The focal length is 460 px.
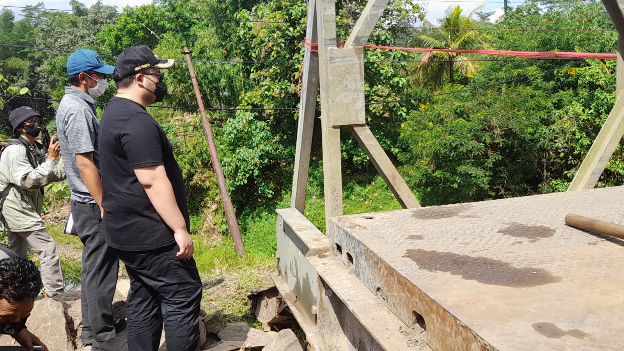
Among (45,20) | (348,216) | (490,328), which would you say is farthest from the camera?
(45,20)

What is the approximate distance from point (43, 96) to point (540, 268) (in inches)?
1583

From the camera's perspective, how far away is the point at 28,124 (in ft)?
11.7

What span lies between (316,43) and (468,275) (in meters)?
2.17

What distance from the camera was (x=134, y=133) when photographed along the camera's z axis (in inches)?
84.0

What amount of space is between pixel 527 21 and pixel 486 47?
5.73 m

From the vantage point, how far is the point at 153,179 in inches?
84.0

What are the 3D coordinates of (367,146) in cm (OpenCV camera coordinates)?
(34, -18, 284)

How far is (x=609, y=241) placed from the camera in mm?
1891

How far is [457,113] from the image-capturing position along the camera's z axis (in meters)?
10.5

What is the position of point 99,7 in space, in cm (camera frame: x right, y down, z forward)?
(-2239, -1763, 4869)

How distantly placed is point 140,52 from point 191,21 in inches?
915

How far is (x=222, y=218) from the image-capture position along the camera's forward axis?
14625 millimetres

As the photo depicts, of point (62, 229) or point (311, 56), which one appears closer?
point (311, 56)

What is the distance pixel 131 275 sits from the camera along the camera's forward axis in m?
2.34

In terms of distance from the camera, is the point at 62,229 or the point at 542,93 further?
the point at 62,229

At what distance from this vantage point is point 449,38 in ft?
59.8

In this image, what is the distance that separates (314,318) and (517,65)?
33.5 ft

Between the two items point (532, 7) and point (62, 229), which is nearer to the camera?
point (62, 229)

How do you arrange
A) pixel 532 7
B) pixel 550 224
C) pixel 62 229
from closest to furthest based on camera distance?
pixel 550 224
pixel 62 229
pixel 532 7

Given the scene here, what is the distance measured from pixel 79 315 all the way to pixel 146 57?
2103 millimetres

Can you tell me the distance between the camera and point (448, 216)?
2443 mm

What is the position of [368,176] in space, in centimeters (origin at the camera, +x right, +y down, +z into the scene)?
(183, 3, 1495)
